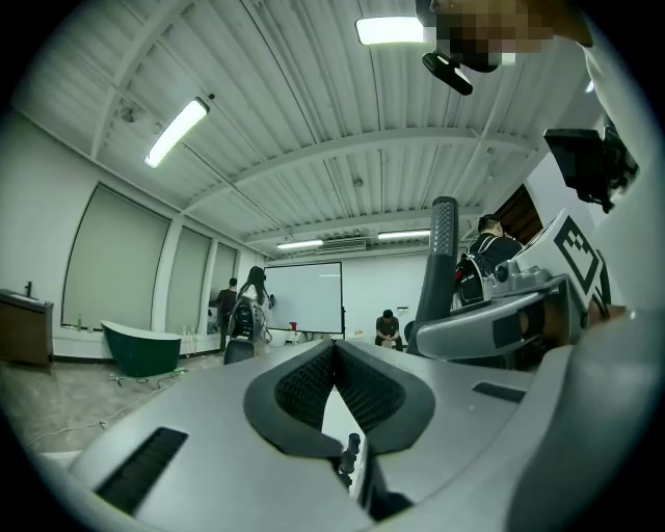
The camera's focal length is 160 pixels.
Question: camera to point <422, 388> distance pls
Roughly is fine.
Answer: Close to 51 millimetres.

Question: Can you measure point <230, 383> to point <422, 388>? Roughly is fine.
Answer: Best guess: 83 millimetres.

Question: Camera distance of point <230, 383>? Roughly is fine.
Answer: That's 52 millimetres.

